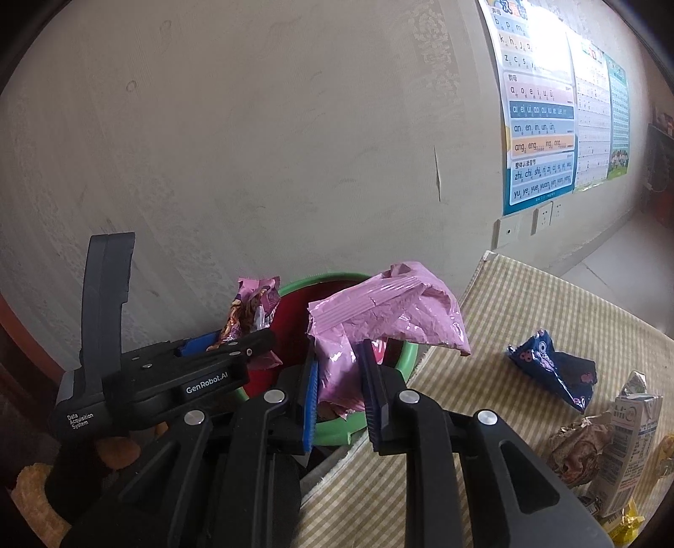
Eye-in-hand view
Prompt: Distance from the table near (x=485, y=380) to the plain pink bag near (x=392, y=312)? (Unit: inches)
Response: 7.4

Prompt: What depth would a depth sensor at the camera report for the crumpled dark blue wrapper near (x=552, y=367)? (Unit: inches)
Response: 7.9

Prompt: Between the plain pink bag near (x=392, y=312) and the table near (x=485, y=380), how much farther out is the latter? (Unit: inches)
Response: 4.0

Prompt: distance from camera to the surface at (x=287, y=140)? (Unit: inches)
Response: 13.5

